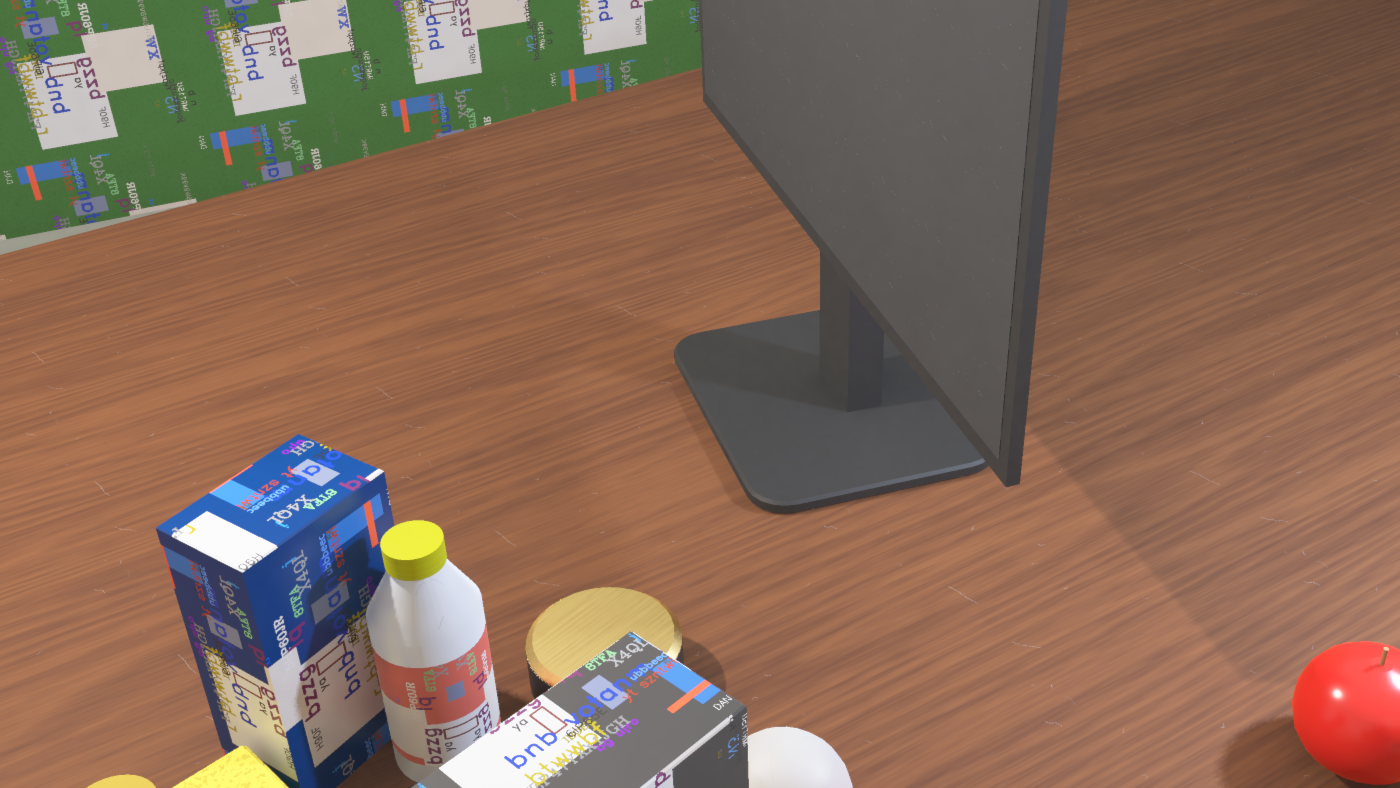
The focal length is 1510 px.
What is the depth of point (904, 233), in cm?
84.0
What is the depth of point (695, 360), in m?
1.094
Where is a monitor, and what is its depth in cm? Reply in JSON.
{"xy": [896, 228], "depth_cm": 85.1}
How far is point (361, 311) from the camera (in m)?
1.191
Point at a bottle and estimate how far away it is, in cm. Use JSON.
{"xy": [430, 651], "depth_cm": 72.9}
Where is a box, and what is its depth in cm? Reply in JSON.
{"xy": [287, 608], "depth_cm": 71.0}
